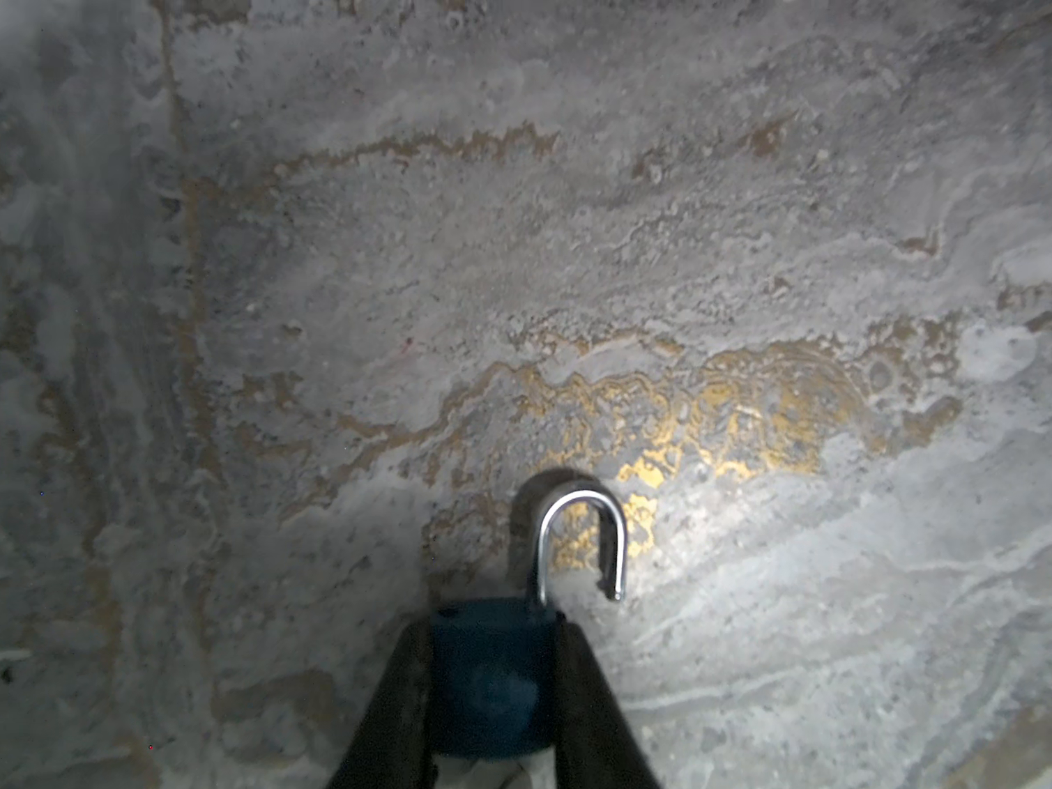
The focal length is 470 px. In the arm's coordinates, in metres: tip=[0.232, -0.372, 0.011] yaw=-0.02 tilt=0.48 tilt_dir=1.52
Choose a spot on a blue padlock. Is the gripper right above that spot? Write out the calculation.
Blue padlock: at (493, 637)
Going straight down, the gripper lands at: (494, 662)
Gap right in the picture ≈ -0.001 m
Gap up in the picture ≈ 0.010 m
Picture right, in the arm's axes = (cos(yaw), sin(yaw)) = (cos(-0.02), sin(-0.02)) = (1.000, -0.020)
Picture up, in the arm's axes = (-sin(yaw), cos(yaw)) = (0.020, 1.000)
Move = gap right · picture right + gap up · picture up = -0.001 · (1.000, -0.020) + 0.010 · (0.020, 1.000) = (-0.001, 0.010) m
Target = tip + move = (0.232, -0.372) + (-0.001, 0.010) = (0.231, -0.362) m
Length of the move = √((-0.001)² + 0.010²) = 0.010 m
Lined up (within 0.02 m)? 0.010 < 0.02, so yes
